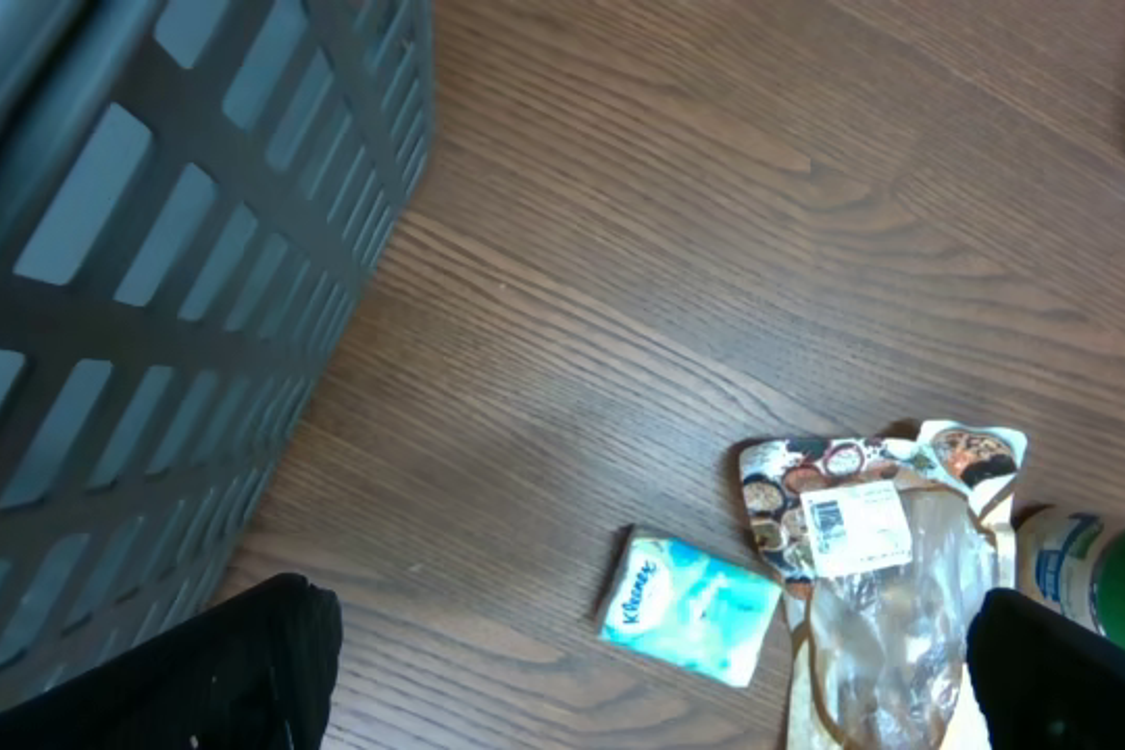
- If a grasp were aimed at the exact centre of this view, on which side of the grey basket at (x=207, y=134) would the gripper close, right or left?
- Right.
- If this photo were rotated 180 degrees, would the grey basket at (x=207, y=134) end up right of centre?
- Yes.
